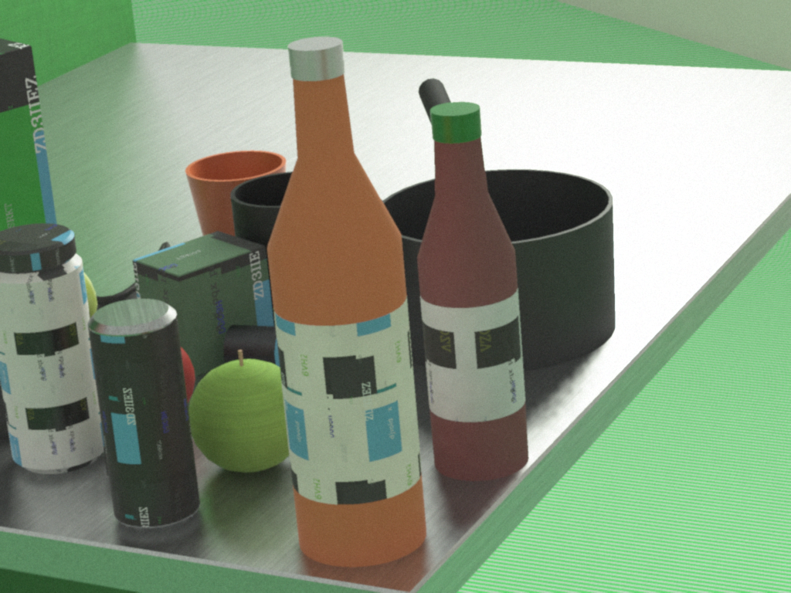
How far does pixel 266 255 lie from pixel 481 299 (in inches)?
11.67

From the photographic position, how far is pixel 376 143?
2097 mm

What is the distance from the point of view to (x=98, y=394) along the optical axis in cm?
134.6

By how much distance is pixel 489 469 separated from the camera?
4.562 ft

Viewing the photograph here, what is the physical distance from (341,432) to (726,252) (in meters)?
0.564

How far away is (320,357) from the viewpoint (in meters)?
1.254

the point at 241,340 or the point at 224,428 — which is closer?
the point at 224,428

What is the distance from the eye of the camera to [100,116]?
2.263 meters

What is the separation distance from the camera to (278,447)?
1.406 m

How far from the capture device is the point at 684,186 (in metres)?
1.902

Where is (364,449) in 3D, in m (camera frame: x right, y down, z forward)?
(-0.017, 0.087, 1.273)

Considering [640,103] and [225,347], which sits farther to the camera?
[640,103]

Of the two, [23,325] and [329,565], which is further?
[23,325]

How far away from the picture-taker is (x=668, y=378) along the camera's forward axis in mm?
3594

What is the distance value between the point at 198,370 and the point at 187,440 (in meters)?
0.236

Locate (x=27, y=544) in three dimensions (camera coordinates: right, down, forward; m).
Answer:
(-0.226, 0.153, 1.381)

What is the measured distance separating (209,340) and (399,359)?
347 mm
